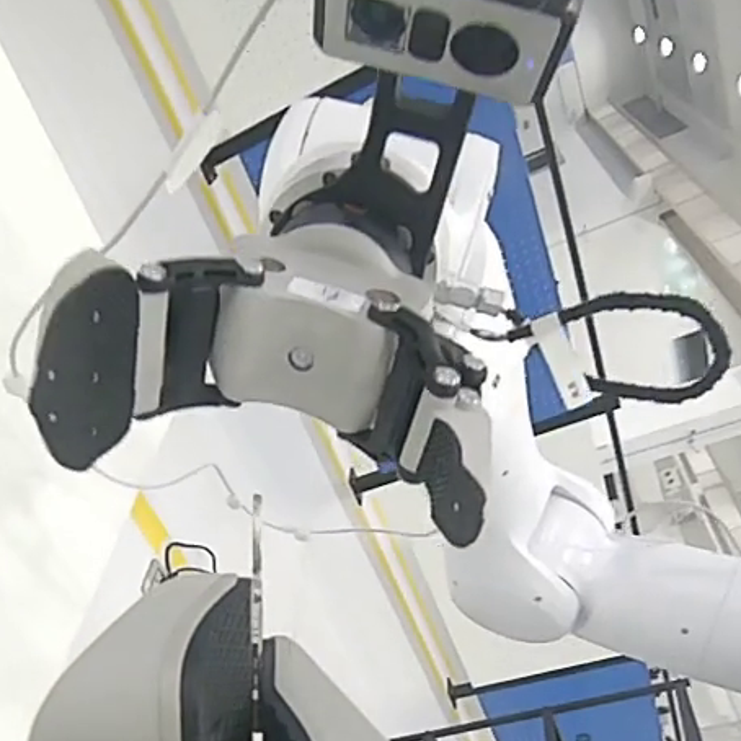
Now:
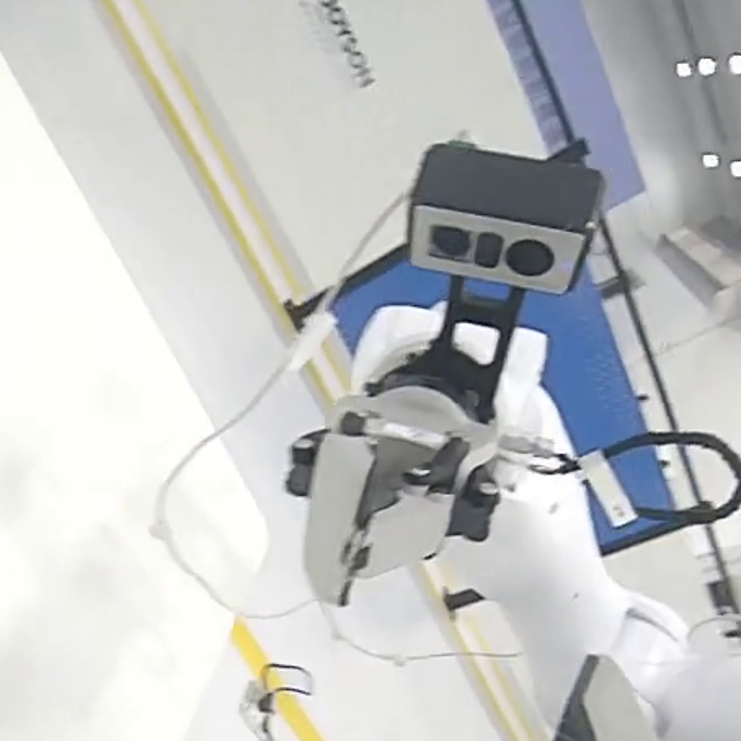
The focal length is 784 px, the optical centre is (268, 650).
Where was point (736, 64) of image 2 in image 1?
out of view
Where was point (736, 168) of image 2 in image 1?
[664, 47]
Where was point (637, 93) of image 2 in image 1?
out of view
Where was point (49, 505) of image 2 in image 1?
out of view
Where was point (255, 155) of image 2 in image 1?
out of view
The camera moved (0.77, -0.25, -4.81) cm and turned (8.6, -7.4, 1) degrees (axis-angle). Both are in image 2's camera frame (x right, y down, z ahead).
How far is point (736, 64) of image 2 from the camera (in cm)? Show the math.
In image 1: out of view, so can't triangulate
Depth ≈ 594.8 cm
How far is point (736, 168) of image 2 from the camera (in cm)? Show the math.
In image 1: (664, 47)
Lens distortion: too large to triangulate
Depth ≈ 635.0 cm
